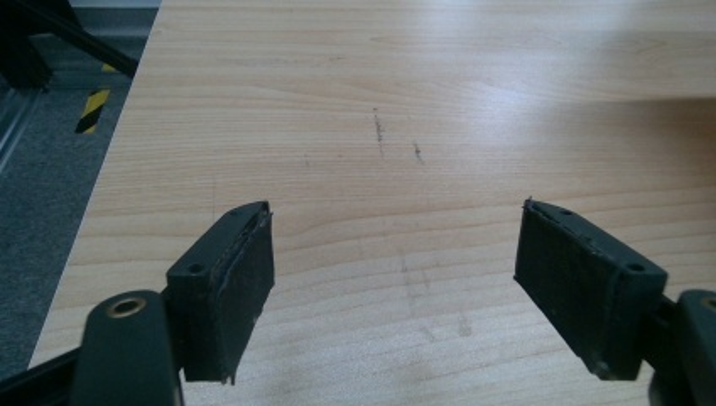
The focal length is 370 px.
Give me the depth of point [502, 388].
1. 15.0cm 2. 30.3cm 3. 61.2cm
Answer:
1.
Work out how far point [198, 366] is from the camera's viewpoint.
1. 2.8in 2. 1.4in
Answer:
1.
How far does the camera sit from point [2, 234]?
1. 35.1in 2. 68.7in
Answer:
1.
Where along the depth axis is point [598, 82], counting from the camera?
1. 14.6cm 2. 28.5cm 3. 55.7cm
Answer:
2.
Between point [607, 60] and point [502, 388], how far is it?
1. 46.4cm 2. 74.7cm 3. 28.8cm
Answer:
3.
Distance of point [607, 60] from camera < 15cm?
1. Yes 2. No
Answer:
2.
